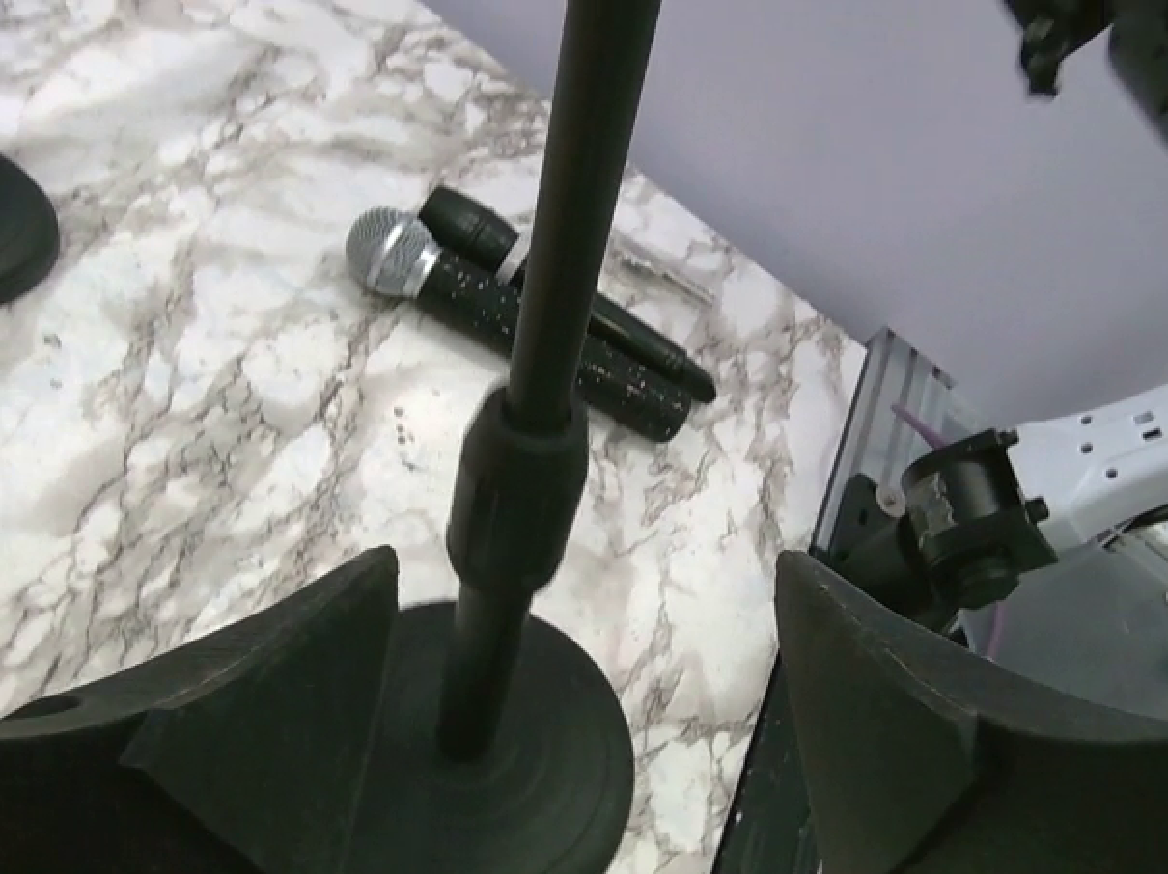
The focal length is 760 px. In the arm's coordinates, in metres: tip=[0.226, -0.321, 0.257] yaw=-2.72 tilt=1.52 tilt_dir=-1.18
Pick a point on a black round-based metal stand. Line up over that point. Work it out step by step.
Black round-based metal stand: at (504, 838)
Where the gripper would land: (519, 638)
Gap right in the picture ≈ 0.020 m
Gap up in the picture ≈ -0.031 m
Picture right, in the arm's axes = (cos(yaw), sin(yaw)) = (cos(-2.72), sin(-2.72)) = (-0.912, -0.409)
Picture up, in the arm's axes = (-sin(yaw), cos(yaw)) = (0.409, -0.912)
Move = gap right · picture right + gap up · picture up = 0.020 · (-0.912, -0.409) + (-0.031) · (0.409, -0.912) = (-0.031, 0.020) m
Goal = tip + move = (0.226, -0.321) + (-0.031, 0.020) = (0.195, -0.301) m
Length of the move = √((-0.031)² + 0.020²) = 0.037 m
Lined up before the move (within 0.02 m)? 0.037 ≥ 0.02, so no
